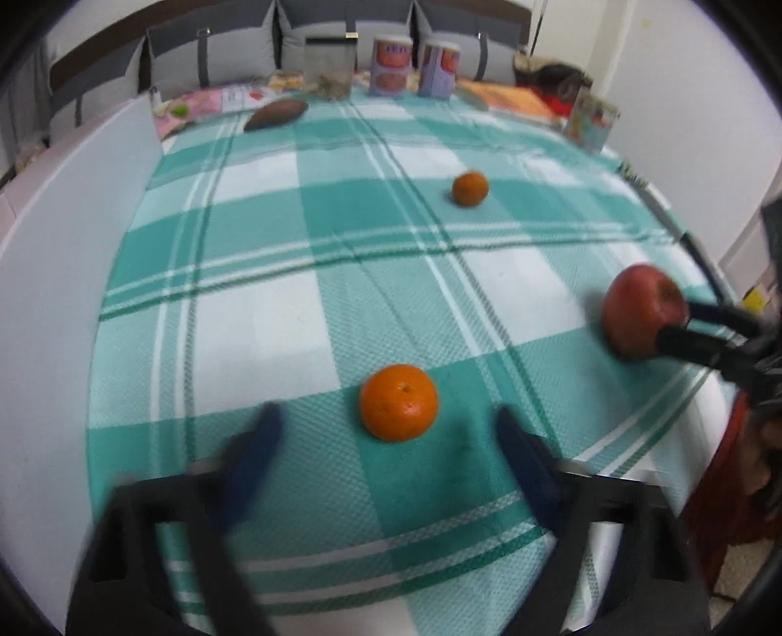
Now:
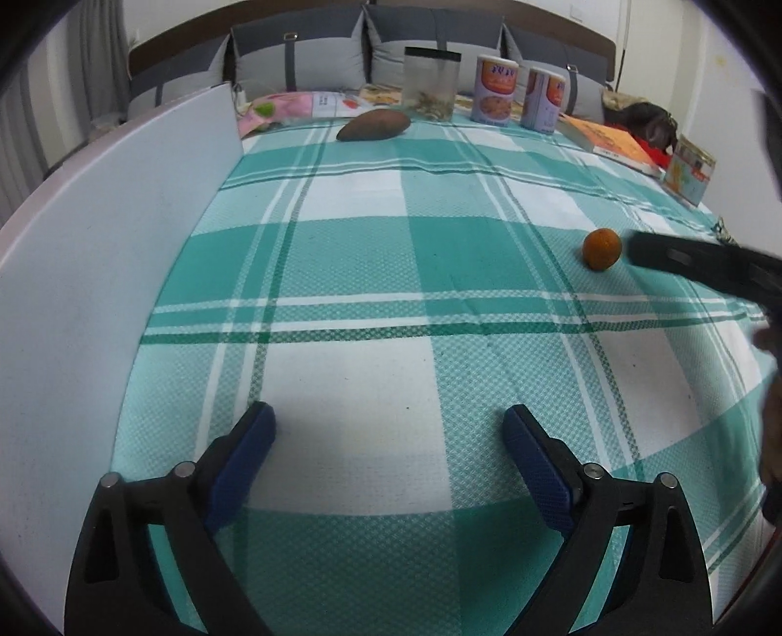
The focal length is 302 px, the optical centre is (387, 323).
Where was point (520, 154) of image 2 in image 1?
[409, 122]
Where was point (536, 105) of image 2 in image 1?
[431, 75]
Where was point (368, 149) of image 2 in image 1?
[270, 136]
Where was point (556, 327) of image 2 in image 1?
[421, 251]
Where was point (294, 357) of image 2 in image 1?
[217, 301]
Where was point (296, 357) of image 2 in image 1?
[218, 300]
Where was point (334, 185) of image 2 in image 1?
[241, 170]
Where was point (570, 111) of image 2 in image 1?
[479, 76]
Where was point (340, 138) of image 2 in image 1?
[246, 129]
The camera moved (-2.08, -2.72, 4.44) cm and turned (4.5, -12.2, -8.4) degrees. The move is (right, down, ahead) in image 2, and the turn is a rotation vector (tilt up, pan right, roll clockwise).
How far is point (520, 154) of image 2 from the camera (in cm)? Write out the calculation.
Same point in image 1: (409, 122)
Lens distortion: too large to triangulate
Depth by eye: about 29.7 cm
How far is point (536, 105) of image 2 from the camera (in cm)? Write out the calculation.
Same point in image 1: (431, 75)
Lens distortion: too large to triangulate
Depth by eye: about 35.4 cm
